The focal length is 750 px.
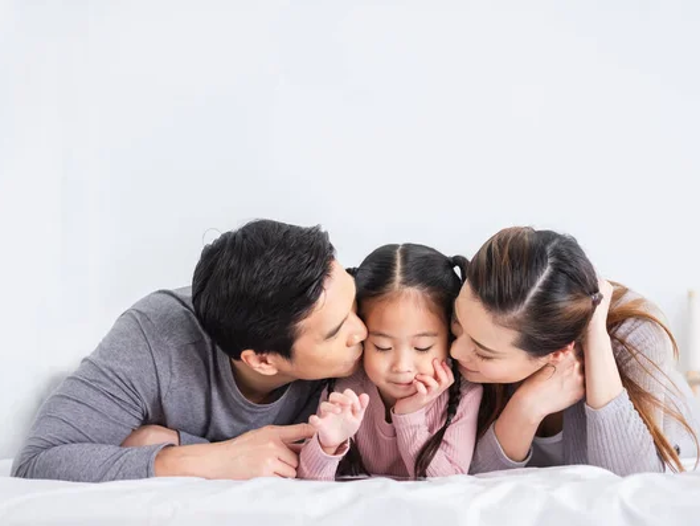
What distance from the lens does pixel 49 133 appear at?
79.0 inches

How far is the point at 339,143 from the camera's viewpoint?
8.27 ft

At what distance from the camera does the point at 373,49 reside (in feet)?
8.26

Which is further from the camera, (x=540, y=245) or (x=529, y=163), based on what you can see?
(x=529, y=163)

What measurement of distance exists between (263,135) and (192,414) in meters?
1.22

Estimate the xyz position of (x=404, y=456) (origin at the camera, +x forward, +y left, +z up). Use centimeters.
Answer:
(143, -10, -37)

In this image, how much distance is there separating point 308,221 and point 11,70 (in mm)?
1072

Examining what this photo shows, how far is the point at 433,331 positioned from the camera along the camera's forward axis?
1.39 metres

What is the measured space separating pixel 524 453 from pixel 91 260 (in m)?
1.53

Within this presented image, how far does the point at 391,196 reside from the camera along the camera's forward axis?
2536mm

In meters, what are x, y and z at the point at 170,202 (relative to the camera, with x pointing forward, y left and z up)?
(2.45, 0.58, 0.20)

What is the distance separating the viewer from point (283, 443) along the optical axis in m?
1.37

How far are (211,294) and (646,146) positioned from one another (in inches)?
74.7

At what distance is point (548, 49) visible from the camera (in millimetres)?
2596

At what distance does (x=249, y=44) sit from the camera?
248 cm

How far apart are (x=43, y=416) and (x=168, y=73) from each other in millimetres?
1405

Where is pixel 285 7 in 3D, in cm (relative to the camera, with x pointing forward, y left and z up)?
(249, 21, 84)

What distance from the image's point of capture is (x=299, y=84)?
8.20 ft

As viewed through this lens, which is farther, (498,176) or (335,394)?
(498,176)

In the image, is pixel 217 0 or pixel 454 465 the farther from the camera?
pixel 217 0

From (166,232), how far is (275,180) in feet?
1.29
